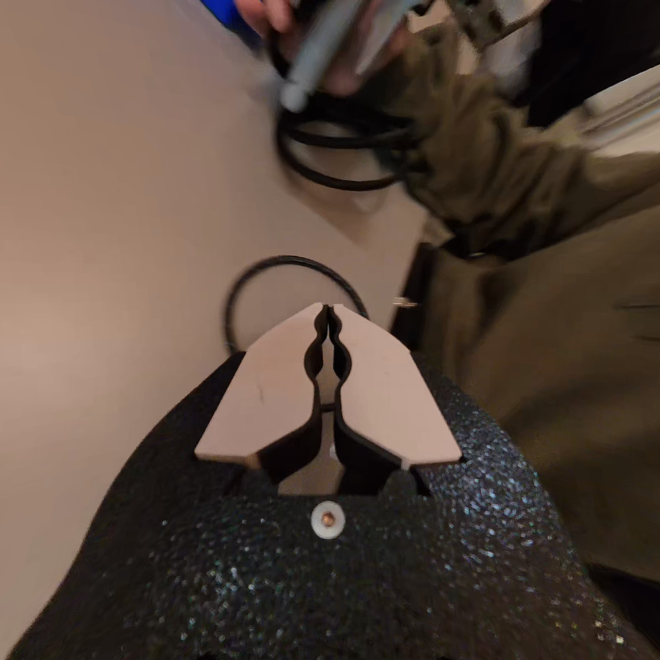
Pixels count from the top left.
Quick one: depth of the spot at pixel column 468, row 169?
The depth is 30.4 cm.
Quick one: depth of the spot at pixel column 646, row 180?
The depth is 26.8 cm.
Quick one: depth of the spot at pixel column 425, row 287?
The depth is 34.7 cm.
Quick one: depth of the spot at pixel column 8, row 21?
The depth is 16.1 cm.
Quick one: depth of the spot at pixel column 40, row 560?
The depth is 15.3 cm.
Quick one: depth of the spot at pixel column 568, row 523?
The depth is 22.7 cm.
